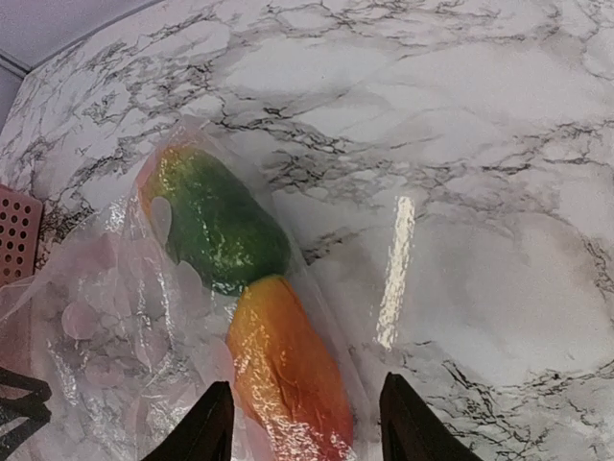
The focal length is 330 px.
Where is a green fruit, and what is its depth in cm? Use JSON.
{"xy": [223, 232], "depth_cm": 14.8}
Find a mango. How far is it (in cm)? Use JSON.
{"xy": [289, 384], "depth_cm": 12.4}
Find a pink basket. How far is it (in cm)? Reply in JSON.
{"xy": [20, 210], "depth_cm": 28.2}
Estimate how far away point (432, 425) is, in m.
0.064
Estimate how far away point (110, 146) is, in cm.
28.5
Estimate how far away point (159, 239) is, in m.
0.170
